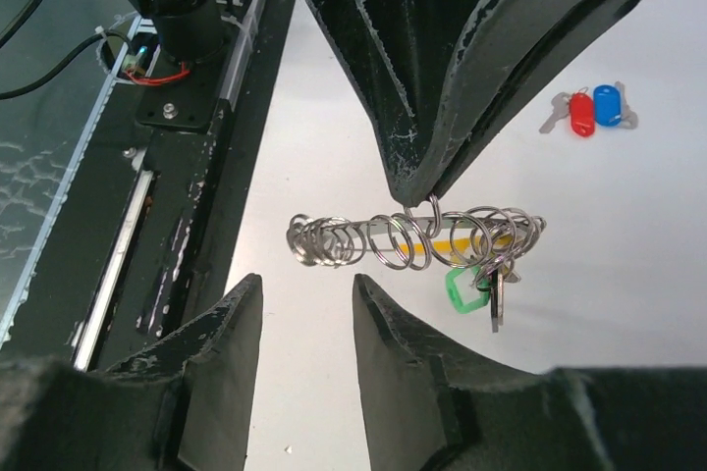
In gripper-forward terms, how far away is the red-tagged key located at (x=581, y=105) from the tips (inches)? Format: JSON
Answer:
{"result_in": 9.8}
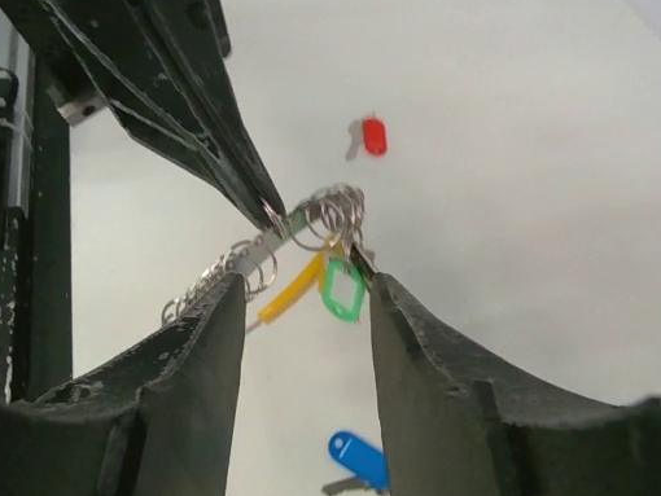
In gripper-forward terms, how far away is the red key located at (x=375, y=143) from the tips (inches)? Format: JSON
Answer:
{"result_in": 12.4}
